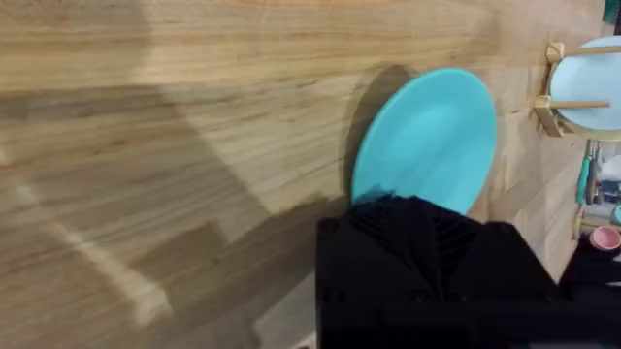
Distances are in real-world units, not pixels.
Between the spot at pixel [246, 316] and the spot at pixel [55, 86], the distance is 11 centimeters.
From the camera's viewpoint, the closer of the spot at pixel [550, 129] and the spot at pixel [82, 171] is the spot at pixel [82, 171].
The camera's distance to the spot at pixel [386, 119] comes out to 18 centimeters.
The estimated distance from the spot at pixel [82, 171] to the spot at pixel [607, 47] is 54 centimeters.
